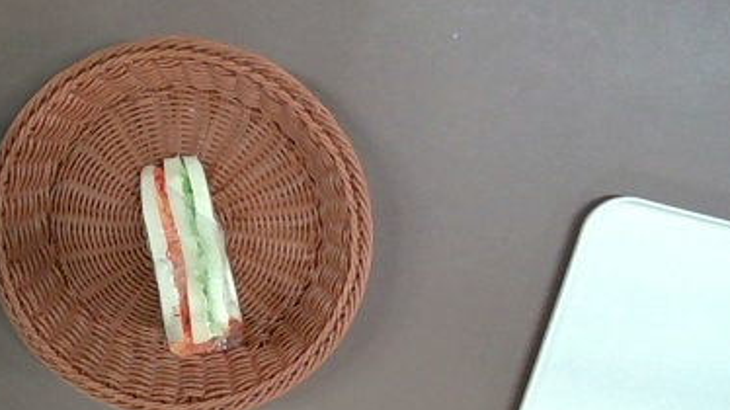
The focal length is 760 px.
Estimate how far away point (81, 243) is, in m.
0.62
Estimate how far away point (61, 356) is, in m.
0.60
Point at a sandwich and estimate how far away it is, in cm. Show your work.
Position in the image: (202, 311)
Edge pixels: (172, 157), (208, 353)
Size in the image = sqrt((208 - 172)^2 + (353 - 157)^2) = 199 px
Actual size ≈ 14.6 cm
Distance from the camera = focal length * actual size / size in the image = 760 * 14.6 / 199 = 55.8 cm
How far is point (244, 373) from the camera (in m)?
0.60
